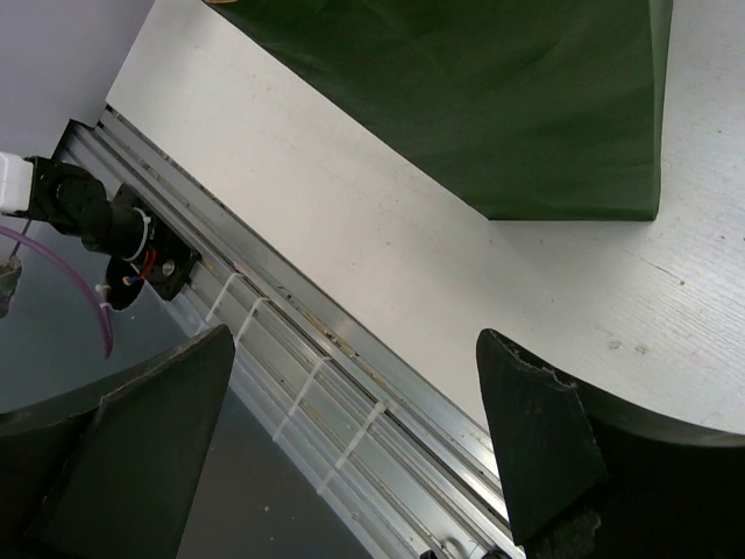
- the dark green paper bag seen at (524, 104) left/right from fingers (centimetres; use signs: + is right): +6
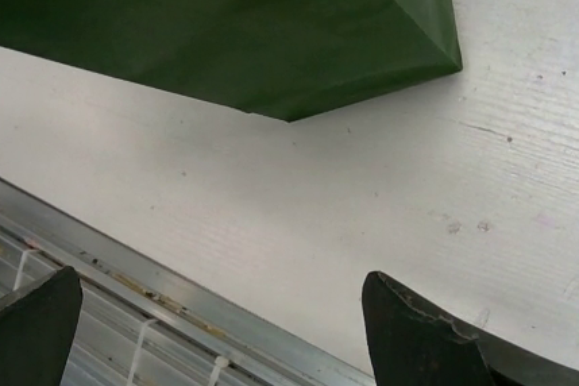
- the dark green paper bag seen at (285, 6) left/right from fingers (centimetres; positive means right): +2
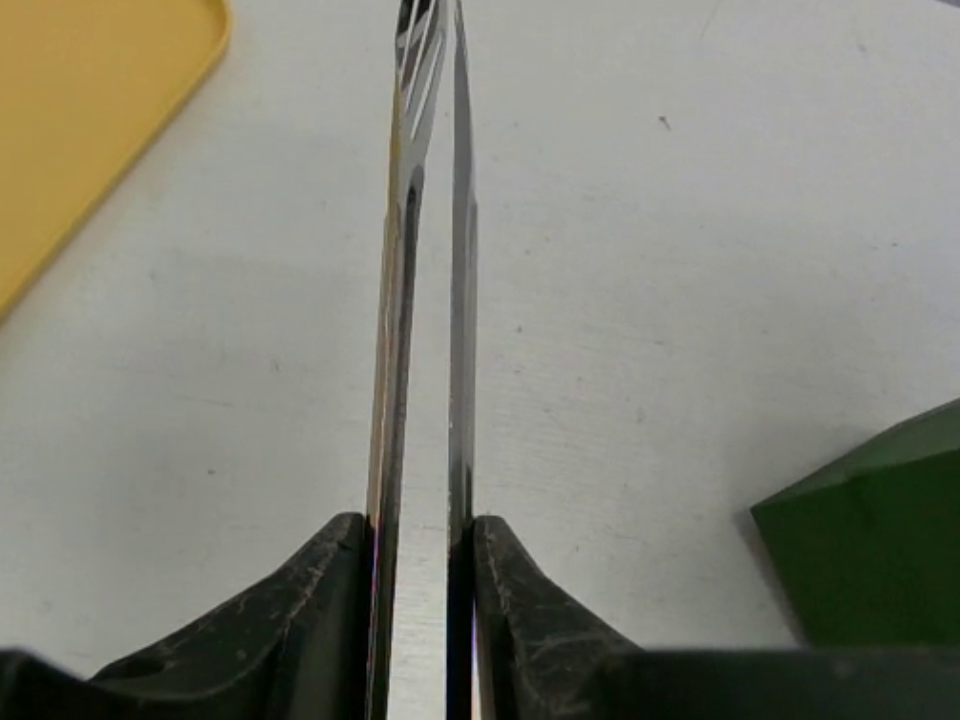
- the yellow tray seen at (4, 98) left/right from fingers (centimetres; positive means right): -19
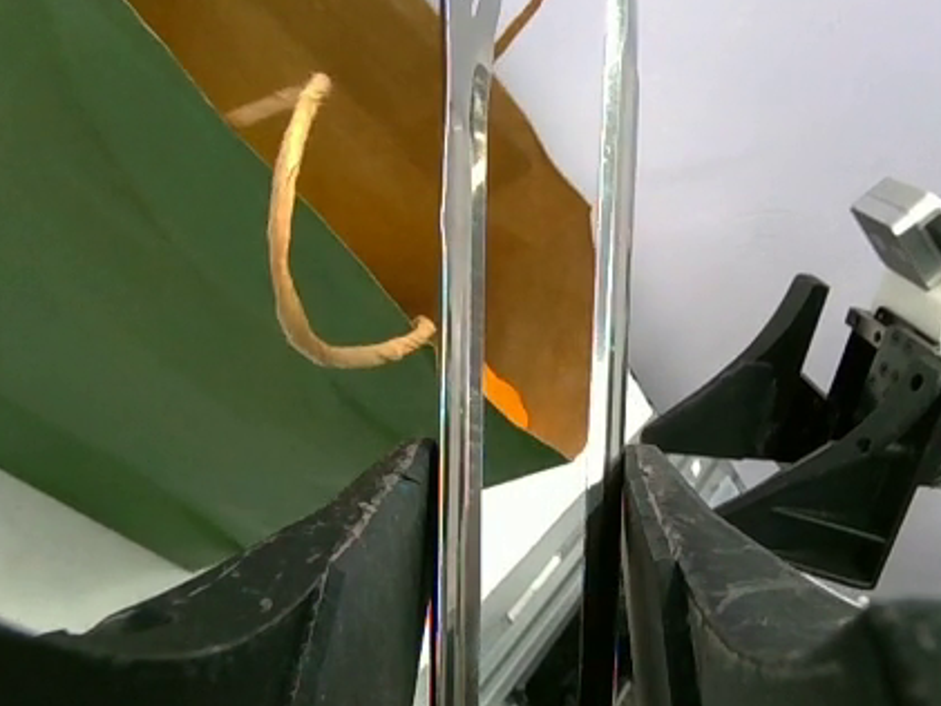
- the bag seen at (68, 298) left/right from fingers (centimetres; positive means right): -17
